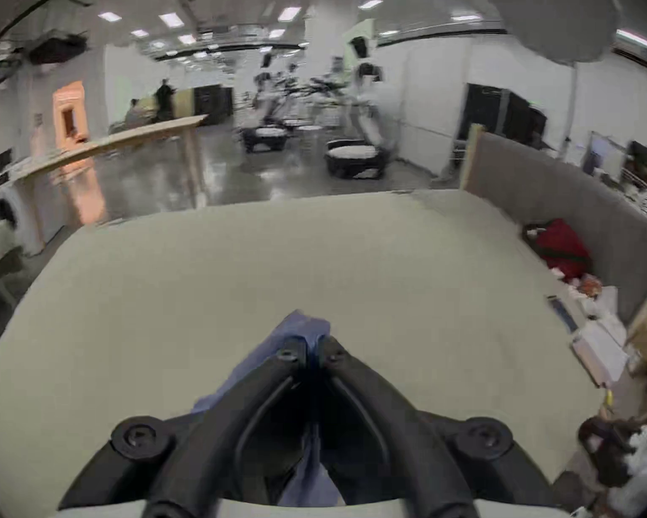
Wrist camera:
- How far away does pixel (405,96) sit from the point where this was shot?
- 265.3 centimeters
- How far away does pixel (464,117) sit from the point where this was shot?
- 337.0 centimeters
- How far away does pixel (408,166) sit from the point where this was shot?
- 306.5 centimeters
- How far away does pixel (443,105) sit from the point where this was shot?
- 217.5 centimeters
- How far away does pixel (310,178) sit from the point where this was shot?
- 250.1 centimeters
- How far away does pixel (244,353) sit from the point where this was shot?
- 40.9 centimeters
